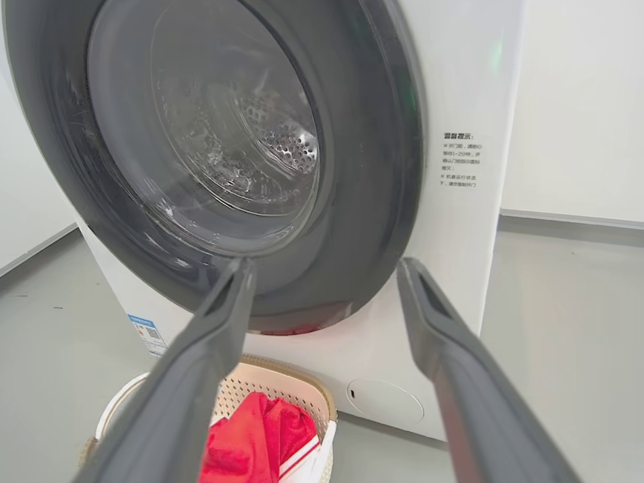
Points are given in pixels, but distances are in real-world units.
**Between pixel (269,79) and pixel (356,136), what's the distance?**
11.2 centimetres

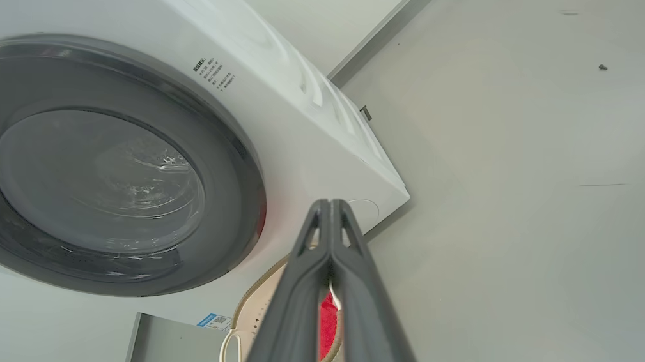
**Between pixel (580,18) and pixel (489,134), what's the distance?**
26.5 centimetres

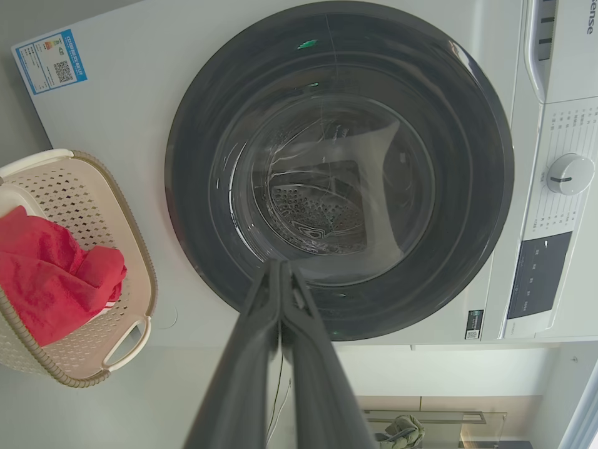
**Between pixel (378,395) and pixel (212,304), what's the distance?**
322.3 centimetres

